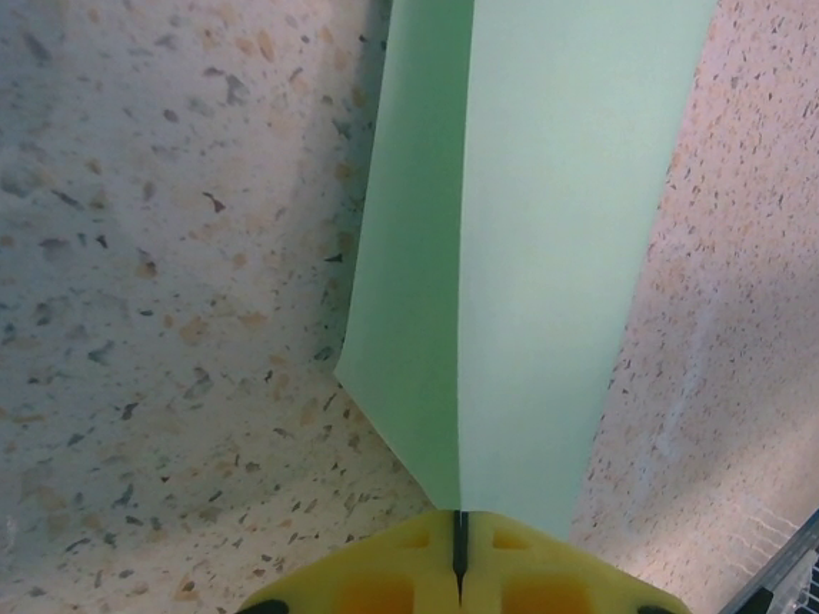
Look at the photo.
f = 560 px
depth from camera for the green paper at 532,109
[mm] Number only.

110

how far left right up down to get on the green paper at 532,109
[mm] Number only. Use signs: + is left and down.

[-13, -63]

